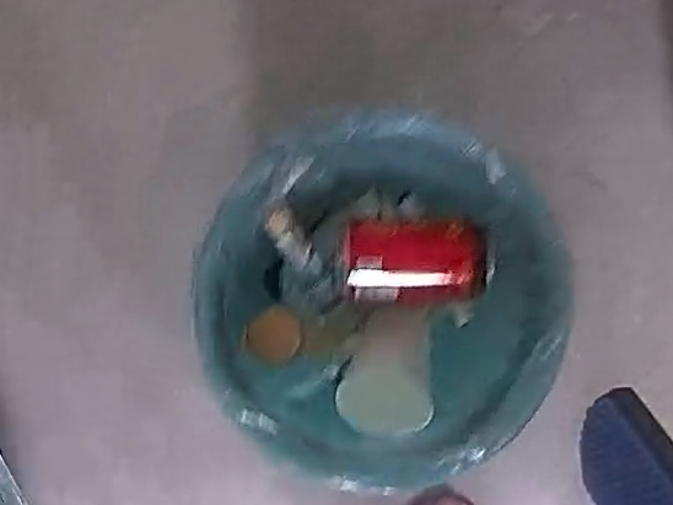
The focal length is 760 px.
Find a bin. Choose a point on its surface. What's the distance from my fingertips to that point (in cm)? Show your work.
Where the fingertips would meet: at (277, 405), depth ≈ 13.1 cm
Bin: at (264, 403), depth ≈ 48.3 cm
Ahead = object depth − fingertip depth = 48.3 − 13.1 = 35.2 cm
Right of the fingertips ≈ -0.9 cm
Down from the fingertips ≈ 9.3 cm
Straight-line distance = √(ahead² + right² + down²) = √(35.2² + (-0.9)² + 9.3²) = 36.4 cm
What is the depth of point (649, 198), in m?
0.740
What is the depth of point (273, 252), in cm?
54.8
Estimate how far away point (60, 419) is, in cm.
69.6
